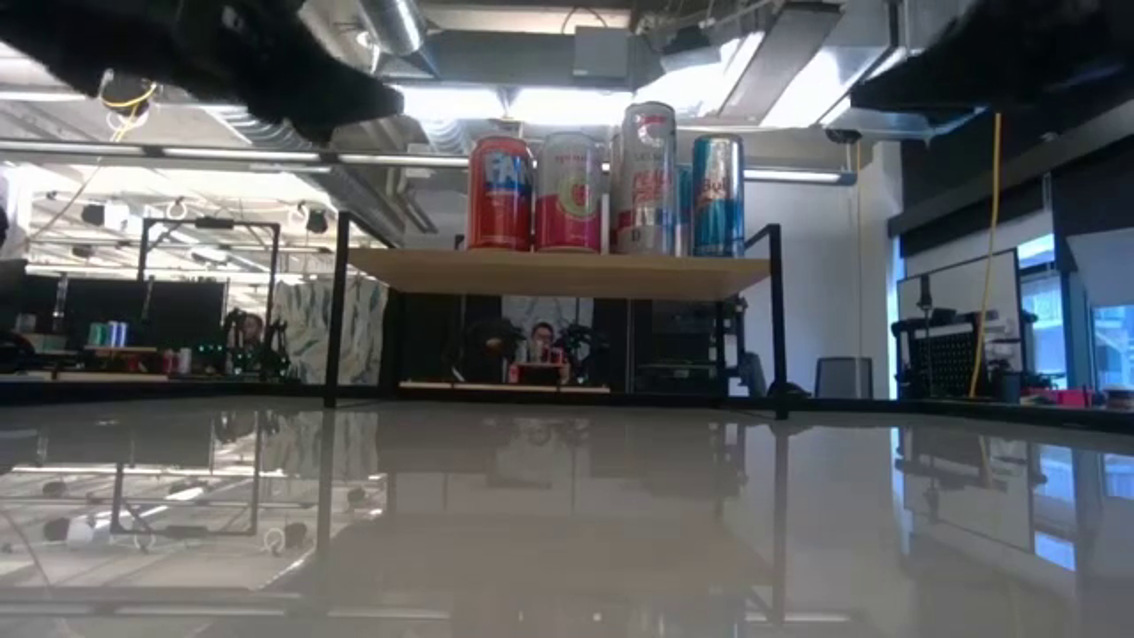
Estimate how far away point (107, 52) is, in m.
0.362
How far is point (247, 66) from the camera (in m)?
0.349
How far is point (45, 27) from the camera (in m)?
0.370
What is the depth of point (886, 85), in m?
0.343
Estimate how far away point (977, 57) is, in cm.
32.8
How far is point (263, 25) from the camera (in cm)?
35.0
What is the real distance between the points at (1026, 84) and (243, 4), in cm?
47.5
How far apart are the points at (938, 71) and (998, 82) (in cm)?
3.0
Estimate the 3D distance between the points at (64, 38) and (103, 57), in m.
0.021
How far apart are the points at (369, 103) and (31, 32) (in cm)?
21.5
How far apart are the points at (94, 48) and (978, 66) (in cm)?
53.1
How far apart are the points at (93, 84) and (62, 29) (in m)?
0.037
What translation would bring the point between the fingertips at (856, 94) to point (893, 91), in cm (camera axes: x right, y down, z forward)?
1.5, 0.4, -1.5
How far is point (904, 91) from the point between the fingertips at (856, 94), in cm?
2.6
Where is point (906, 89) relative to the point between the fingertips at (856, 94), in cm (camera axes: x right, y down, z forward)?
2.0, 0.4, -1.8
